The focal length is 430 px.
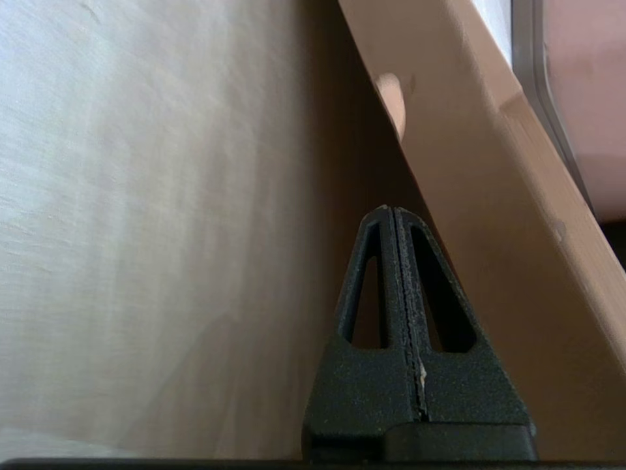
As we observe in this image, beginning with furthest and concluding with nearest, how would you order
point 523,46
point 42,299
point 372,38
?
point 523,46 → point 372,38 → point 42,299

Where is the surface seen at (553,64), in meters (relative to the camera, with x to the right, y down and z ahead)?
(0.370, -0.263, 0.618)

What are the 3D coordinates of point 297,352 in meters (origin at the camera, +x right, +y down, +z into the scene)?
(-0.008, 0.059, 0.214)

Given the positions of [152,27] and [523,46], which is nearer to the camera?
[152,27]

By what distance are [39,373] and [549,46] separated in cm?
72.8

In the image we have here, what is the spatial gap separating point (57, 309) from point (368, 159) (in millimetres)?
193

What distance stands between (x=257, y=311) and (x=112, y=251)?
2.73 inches

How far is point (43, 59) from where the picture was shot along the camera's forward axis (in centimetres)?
14.3

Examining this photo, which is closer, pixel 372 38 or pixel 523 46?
pixel 372 38

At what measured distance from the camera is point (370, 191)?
27.4cm

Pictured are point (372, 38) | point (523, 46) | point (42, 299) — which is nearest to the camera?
point (42, 299)

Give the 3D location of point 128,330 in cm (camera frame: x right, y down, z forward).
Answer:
(-6.4, 3.4, 15.5)

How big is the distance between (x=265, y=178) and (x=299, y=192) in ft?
0.077

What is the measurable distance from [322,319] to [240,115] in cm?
11.1

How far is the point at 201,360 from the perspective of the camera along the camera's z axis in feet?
0.573

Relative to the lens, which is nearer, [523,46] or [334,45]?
[334,45]

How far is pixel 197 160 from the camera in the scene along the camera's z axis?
181mm

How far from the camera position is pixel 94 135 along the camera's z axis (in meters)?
0.152

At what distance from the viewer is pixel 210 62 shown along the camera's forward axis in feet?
0.623

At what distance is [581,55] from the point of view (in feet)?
1.952

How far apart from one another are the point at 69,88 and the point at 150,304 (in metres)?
0.078

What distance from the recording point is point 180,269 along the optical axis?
0.563ft

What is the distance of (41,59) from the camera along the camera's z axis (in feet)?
0.468
